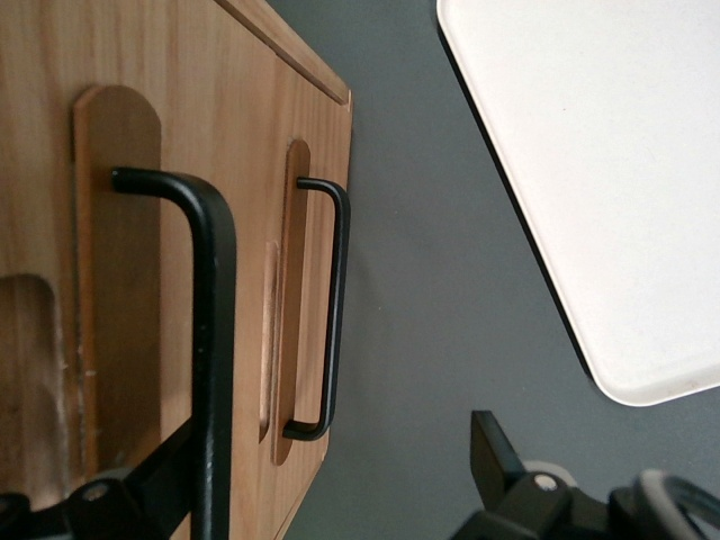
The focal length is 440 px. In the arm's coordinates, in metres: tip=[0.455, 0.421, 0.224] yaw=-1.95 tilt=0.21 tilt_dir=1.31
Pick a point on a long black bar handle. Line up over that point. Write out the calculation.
Long black bar handle: pixel (206, 210)
Spot straight below the gripper: (412, 287)
Gap right in the picture ≈ -0.026 m
Gap up in the picture ≈ 0.075 m
Picture right, in the arm's axes = (cos(yaw), sin(yaw)) = (cos(-1.95), sin(-1.95)) = (-0.370, -0.929)
Picture up, in the arm's axes = (-sin(yaw), cos(yaw)) = (0.929, -0.370)
Move = gap right × picture right + gap up × picture up = -0.026 × (-0.370, -0.929) + 0.075 × (0.929, -0.370) = (0.079, -0.004) m
Goal = tip + move = (0.455, 0.421) + (0.079, -0.004) = (0.534, 0.417) m
Length of the move = √(0.079² + (-0.004)²) = 0.079 m
Lined up before moving (within 0.02 m)? 0.079 ≥ 0.02, so no
